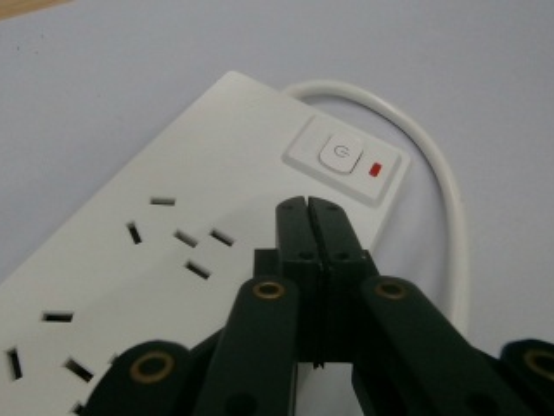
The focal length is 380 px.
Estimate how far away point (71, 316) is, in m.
0.101
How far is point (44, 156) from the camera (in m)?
0.156
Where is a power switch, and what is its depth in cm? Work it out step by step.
Pixel: (340, 155)
Edge pixels: (326, 143), (356, 161)
Size in the image = √((356 − 326)² + (161 − 143)²) = 35 px
Real size ≈ 1.3 cm
Depth = focal length × real size / size in the image = 380 × 1.3 / 35 = 14.1 cm
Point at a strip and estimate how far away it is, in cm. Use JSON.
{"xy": [160, 260], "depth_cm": 11.0}
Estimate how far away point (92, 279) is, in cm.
10.5
